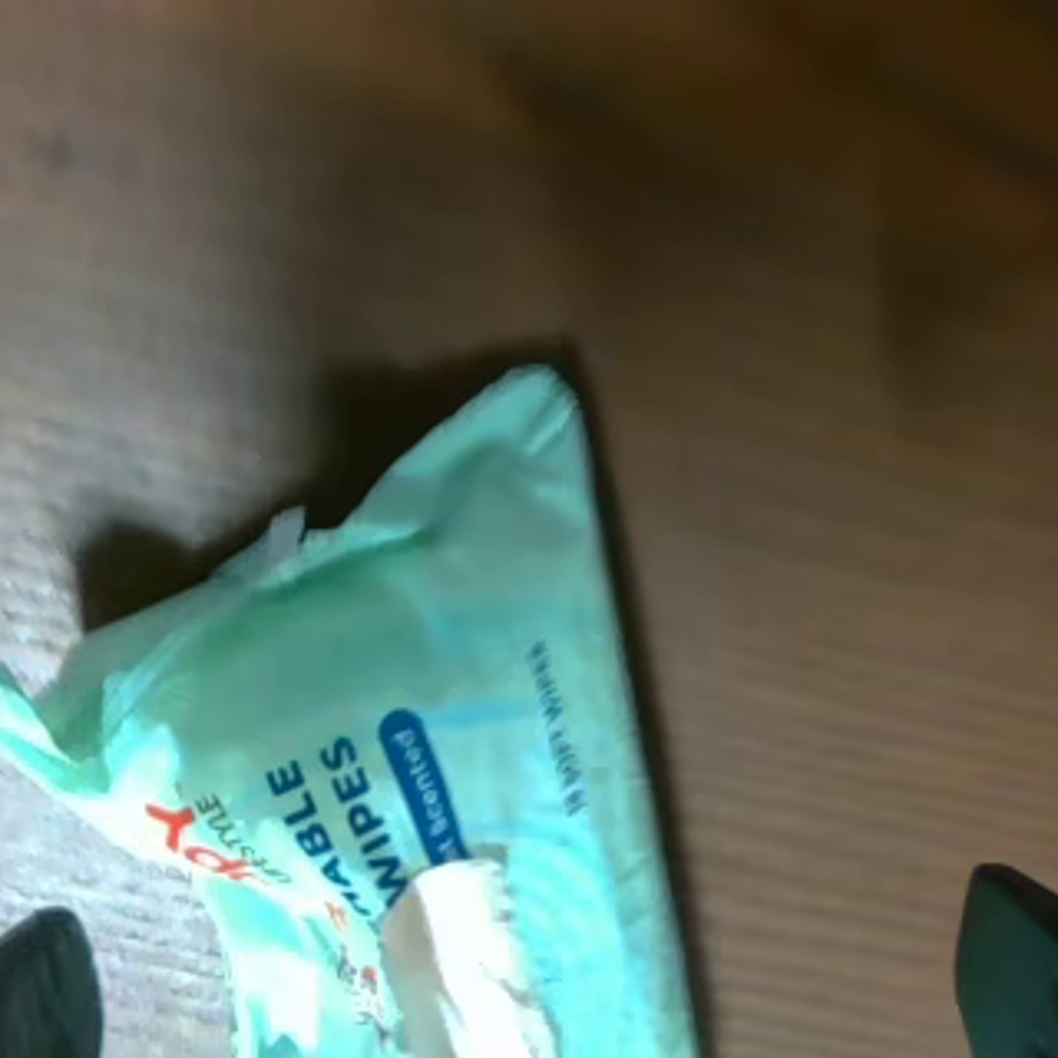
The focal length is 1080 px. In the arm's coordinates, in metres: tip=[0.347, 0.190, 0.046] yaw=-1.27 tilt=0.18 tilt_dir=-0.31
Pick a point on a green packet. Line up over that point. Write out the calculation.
Green packet: at (345, 738)
Spot straight below the gripper: (476, 848)
Error right in the picture ≈ -0.014 m
Error up in the picture ≈ 0.013 m
Picture right, in the arm's axes = (cos(yaw), sin(yaw)) = (cos(-1.27), sin(-1.27)) = (0.296, -0.955)
Picture up, in the arm's axes = (-sin(yaw), cos(yaw)) = (0.955, 0.296)
Move = error right × picture right + error up × picture up = -0.014 × (0.296, -0.955) + 0.013 × (0.955, 0.296) = (0.008, 0.017) m
Target = tip + move = (0.347, 0.190) + (0.008, 0.017) = (0.355, 0.207) m
Length of the move = √(0.008² + 0.017²) = 0.019 m
Lined up before moving (within 0.02 m)? 0.019 < 0.02, so yes
